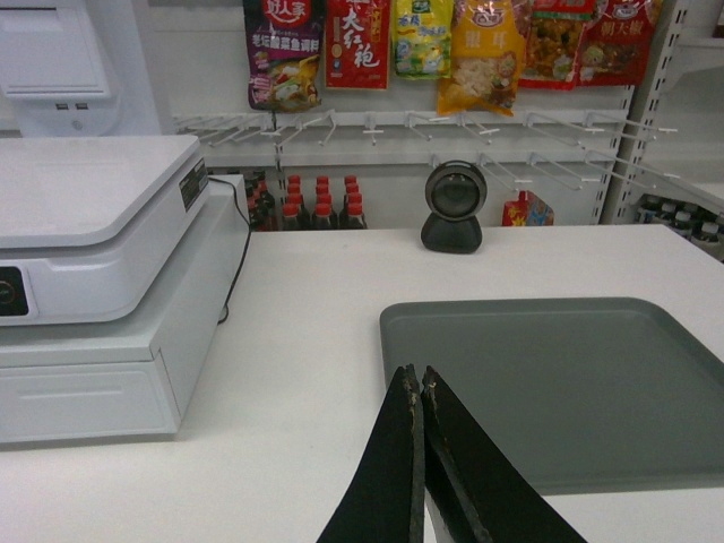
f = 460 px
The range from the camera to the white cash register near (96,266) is 32.0 cm.
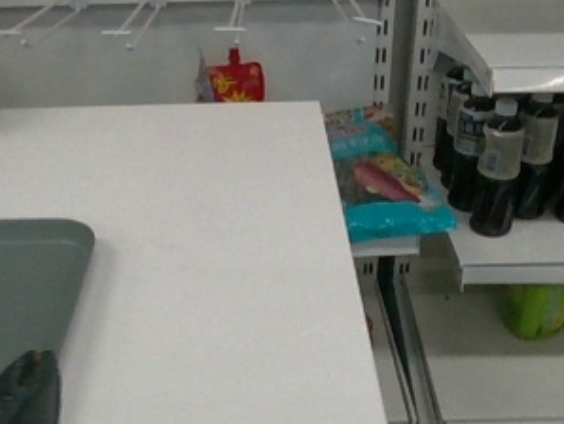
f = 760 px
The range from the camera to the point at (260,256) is 56.0 cm.
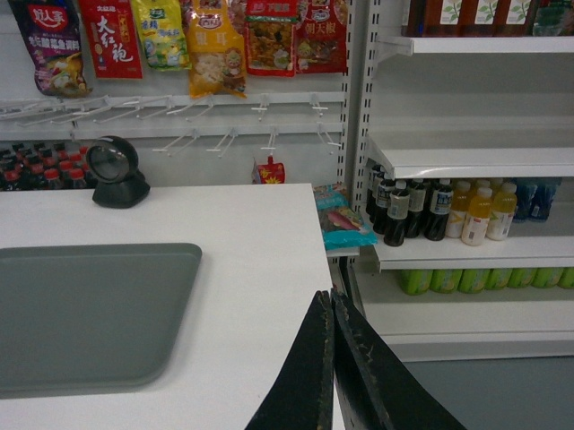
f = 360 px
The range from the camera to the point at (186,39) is 98.9 cm.
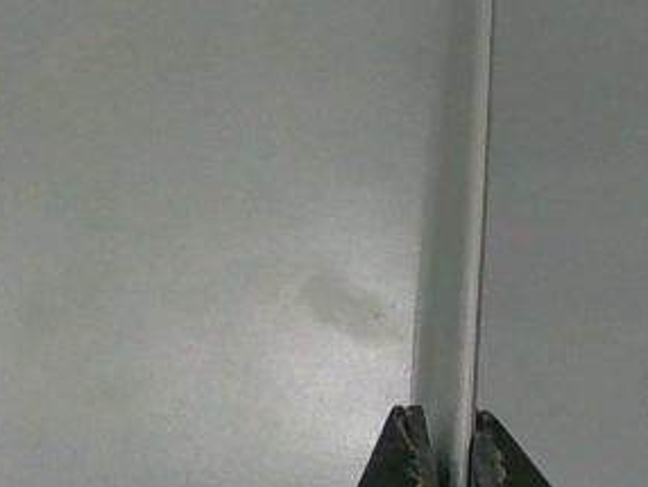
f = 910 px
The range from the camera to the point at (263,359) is 11.8 cm.
